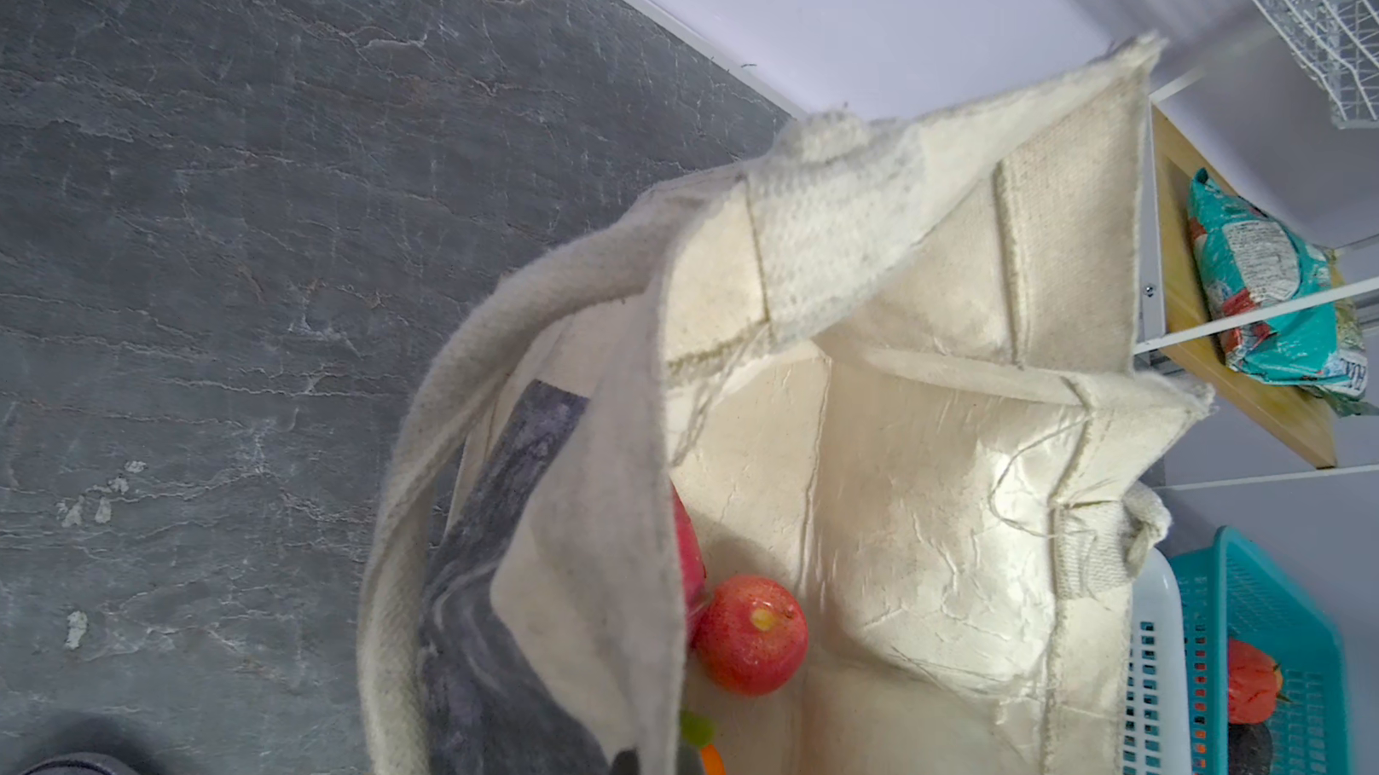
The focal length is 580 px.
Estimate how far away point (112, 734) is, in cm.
24.7
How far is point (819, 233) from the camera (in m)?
0.102
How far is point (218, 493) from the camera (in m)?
0.278
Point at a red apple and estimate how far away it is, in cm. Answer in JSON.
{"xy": [750, 634], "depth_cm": 30.4}
